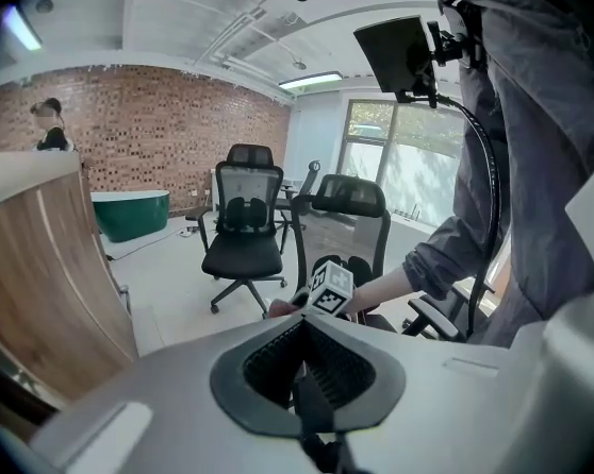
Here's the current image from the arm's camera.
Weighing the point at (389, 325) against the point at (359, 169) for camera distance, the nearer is the point at (389, 325).
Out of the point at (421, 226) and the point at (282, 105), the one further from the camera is the point at (282, 105).
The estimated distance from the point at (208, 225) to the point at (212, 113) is 1.96m.
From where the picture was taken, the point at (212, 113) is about 2.19m away.
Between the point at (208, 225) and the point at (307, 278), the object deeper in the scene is the point at (208, 225).
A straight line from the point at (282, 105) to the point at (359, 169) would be 2.34m long.
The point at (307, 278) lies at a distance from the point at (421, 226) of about 2.38m.
